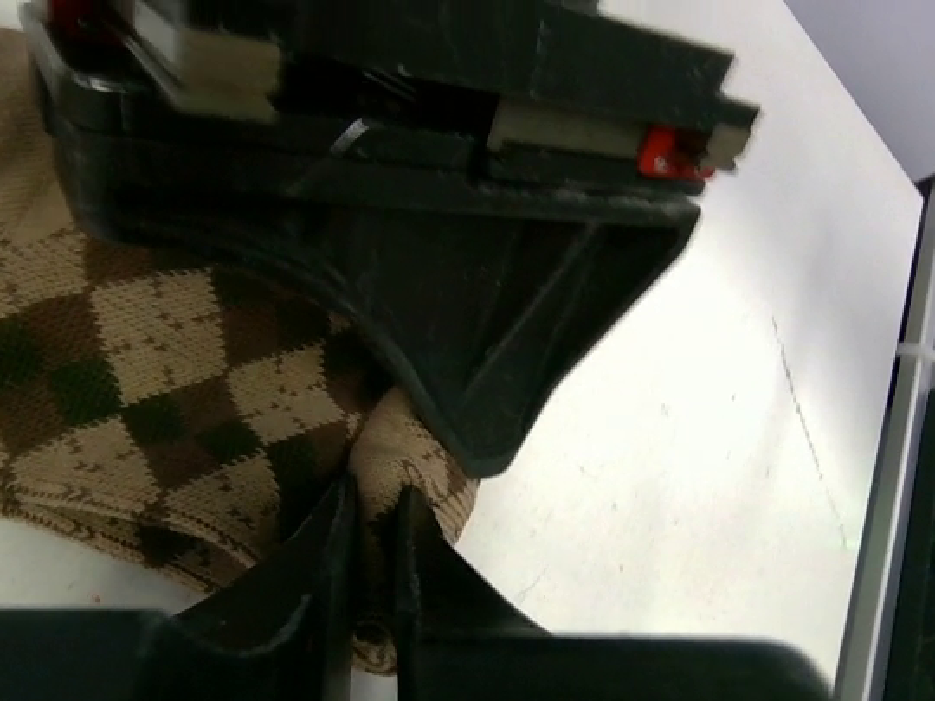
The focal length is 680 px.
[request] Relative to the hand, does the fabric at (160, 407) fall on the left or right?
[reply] Left.
